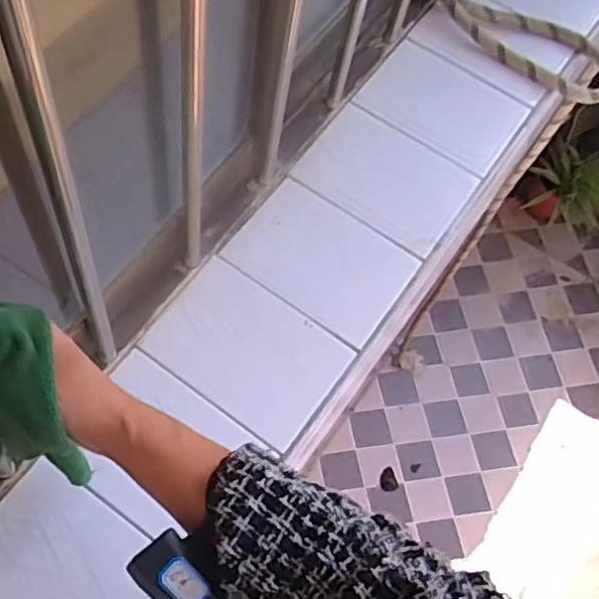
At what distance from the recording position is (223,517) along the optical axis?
34.4cm

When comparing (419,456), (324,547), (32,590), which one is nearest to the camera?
(324,547)

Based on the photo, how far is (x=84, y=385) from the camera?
0.372m

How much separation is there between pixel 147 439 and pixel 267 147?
41.4 cm

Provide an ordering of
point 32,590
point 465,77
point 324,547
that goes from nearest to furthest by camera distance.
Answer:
point 324,547, point 32,590, point 465,77

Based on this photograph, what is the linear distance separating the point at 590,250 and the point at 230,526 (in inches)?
76.05

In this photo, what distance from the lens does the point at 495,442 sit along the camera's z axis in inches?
69.65

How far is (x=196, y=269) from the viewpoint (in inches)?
27.27

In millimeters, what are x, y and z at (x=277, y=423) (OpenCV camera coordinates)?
(-24, 123, 638)

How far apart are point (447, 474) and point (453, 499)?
6.4 centimetres

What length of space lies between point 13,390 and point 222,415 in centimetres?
28.9

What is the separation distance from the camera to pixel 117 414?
0.375 meters

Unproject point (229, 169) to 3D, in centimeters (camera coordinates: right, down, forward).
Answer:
(-7.7, -13.2, 69.6)

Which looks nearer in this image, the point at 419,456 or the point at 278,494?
the point at 278,494

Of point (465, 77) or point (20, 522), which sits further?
point (465, 77)

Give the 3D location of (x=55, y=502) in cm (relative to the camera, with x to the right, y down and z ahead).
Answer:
(-21.9, 18.3, 55.1)

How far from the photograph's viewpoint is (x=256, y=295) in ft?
2.301

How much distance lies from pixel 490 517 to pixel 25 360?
1513 millimetres

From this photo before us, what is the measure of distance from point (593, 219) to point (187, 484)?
6.109 ft

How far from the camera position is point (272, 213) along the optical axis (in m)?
0.750

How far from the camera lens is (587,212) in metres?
1.992

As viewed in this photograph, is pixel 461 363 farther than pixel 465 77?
Yes

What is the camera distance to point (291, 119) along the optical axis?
2.731 feet
